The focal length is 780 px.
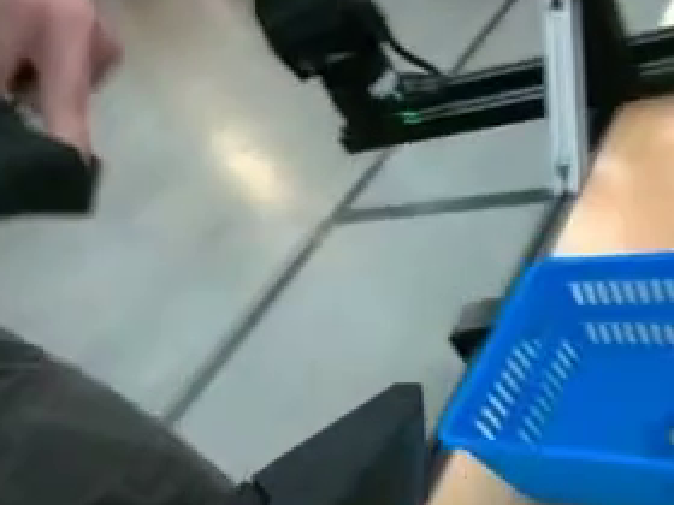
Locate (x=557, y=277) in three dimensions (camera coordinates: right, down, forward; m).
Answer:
(0.107, 0.012, 0.364)

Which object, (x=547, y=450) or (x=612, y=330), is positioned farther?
(x=612, y=330)

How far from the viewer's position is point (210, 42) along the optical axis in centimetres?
551.2

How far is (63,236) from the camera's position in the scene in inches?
162.04

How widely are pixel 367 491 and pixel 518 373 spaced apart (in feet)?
0.925

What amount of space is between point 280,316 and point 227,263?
545 millimetres

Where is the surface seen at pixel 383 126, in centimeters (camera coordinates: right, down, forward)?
(4.6, -11.6, 72.4)

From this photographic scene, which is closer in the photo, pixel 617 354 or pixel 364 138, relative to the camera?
pixel 617 354

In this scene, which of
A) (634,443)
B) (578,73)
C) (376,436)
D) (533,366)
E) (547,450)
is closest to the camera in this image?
(376,436)

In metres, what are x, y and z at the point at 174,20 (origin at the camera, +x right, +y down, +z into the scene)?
(-0.963, -1.442, 5.206)

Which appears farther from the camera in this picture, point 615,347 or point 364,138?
point 364,138

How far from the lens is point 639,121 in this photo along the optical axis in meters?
0.539

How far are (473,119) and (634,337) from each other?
0.345 metres

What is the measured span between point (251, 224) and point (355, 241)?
0.646 metres

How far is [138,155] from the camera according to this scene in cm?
451.0

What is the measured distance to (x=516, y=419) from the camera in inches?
13.38

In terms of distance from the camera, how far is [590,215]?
48.2 centimetres

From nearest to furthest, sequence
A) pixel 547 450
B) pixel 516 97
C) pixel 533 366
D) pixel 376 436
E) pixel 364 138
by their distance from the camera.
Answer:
pixel 376 436, pixel 547 450, pixel 533 366, pixel 516 97, pixel 364 138

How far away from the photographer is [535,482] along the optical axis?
12.09 inches

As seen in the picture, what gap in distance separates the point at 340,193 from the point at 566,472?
2.620m

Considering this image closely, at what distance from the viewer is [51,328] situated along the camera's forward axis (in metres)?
3.287

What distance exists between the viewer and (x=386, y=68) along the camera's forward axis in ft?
2.340

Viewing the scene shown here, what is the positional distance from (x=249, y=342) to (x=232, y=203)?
1.055 metres
